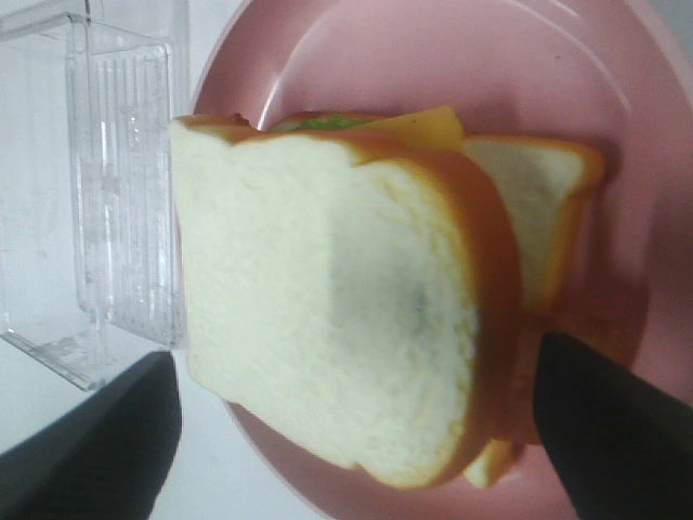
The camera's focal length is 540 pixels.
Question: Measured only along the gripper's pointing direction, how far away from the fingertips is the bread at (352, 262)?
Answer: Roughly 36 millimeters ahead of the tips.

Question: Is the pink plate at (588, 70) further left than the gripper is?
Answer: No

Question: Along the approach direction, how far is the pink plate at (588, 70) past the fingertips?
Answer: I'd say 53 millimeters.

